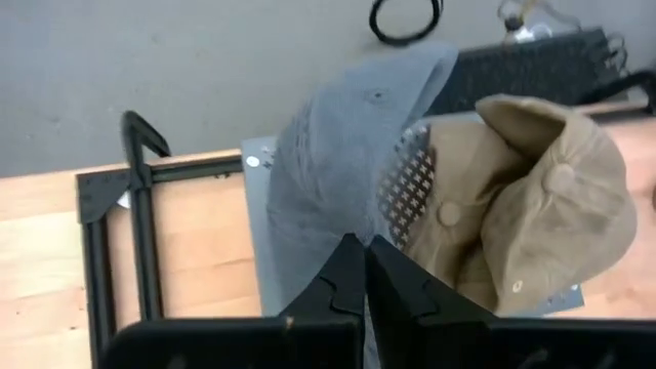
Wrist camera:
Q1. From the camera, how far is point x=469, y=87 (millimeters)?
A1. 813 mm.

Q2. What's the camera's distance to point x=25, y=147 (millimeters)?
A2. 1133 mm.

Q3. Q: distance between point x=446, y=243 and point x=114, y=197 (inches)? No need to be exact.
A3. 15 in.

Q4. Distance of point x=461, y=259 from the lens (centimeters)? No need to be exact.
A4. 25 cm.

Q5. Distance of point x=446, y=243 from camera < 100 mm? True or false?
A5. False.

